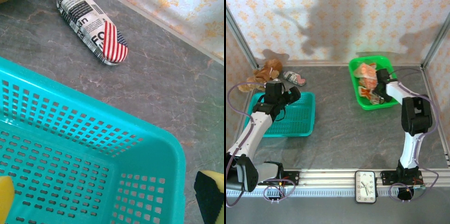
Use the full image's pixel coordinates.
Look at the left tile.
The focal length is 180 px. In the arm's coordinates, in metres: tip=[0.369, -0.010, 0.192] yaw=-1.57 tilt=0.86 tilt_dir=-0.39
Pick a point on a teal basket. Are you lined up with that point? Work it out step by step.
Teal basket: at (173, 154)
Spot straight below the gripper: (52, 176)
Error right in the image ≈ 0.117 m
Error up in the image ≈ 0.024 m
Image right, in the arm's axes = (cos(yaw), sin(yaw)) = (cos(-1.57), sin(-1.57)) = (0.001, -1.000)
Image up, in the arm's axes = (-sin(yaw), cos(yaw)) = (1.000, 0.001)
Move = error right × image right + error up × image up = 0.117 × (0.001, -1.000) + 0.024 × (1.000, 0.001) = (0.024, -0.117) m
Target = tip + move = (0.369, -0.010) + (0.024, -0.117) = (0.393, -0.127) m
Length of the move = √(0.024² + (-0.117)²) = 0.119 m
Lined up (within 0.02 m)? 0.119 ≥ 0.02, so no
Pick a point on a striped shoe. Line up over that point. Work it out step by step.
Striped shoe: at (94, 30)
Spot straight below the gripper: (52, 176)
Error right in the image ≈ 0.046 m
Error up in the image ≈ 0.232 m
Image right, in the arm's axes = (cos(yaw), sin(yaw)) = (cos(-1.57), sin(-1.57)) = (0.001, -1.000)
Image up, in the arm's axes = (-sin(yaw), cos(yaw)) = (1.000, 0.001)
Move = error right × image right + error up × image up = 0.046 × (0.001, -1.000) + 0.232 × (1.000, 0.001) = (0.232, -0.046) m
Target = tip + move = (0.369, -0.010) + (0.232, -0.046) = (0.601, -0.056) m
Length of the move = √(0.232² + (-0.046)²) = 0.237 m
Lined up already (within 0.02 m)? 0.237 ≥ 0.02, so no
